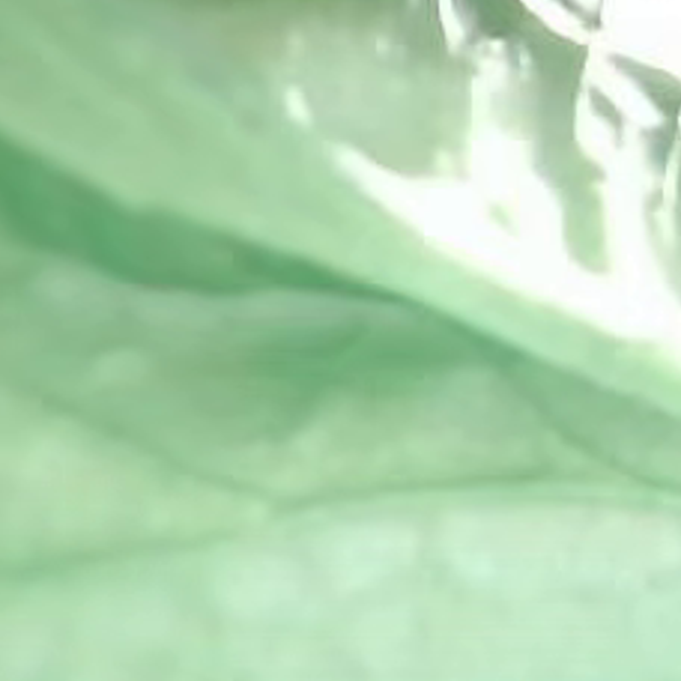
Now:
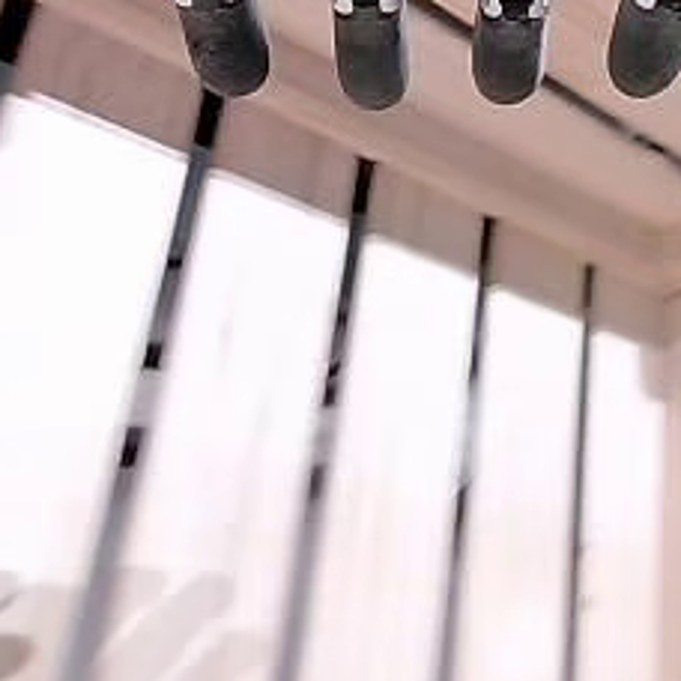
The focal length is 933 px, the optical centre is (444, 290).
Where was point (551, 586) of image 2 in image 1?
out of view
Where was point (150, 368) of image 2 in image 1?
out of view
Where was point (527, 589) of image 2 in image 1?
out of view
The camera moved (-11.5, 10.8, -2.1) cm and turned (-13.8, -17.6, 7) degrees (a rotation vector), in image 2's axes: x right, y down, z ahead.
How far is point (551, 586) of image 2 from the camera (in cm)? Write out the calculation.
Same point in image 1: out of view, so can't triangulate
Depth ≈ 45.1 cm
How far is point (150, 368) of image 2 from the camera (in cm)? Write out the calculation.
Same point in image 1: out of view, so can't triangulate
Depth ≈ 34.6 cm
